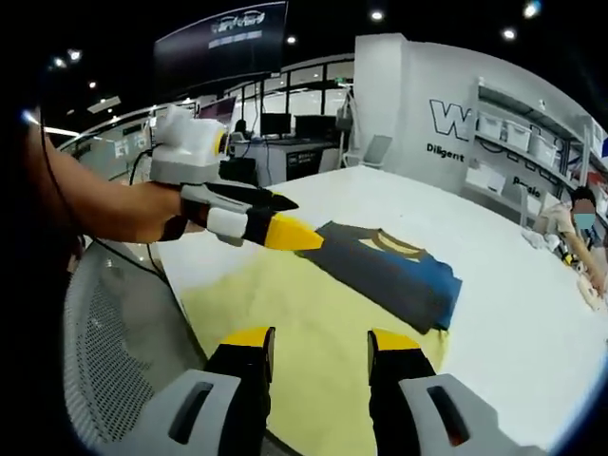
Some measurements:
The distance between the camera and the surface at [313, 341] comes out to 23cm.
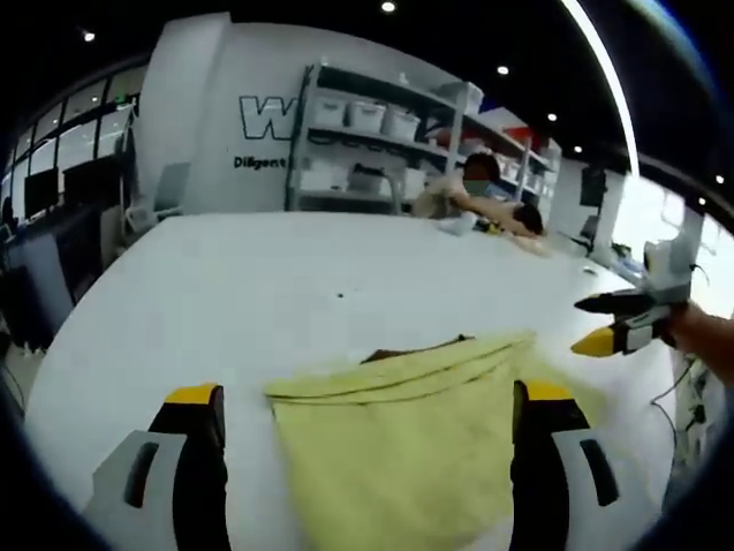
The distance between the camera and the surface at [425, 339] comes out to 30cm.
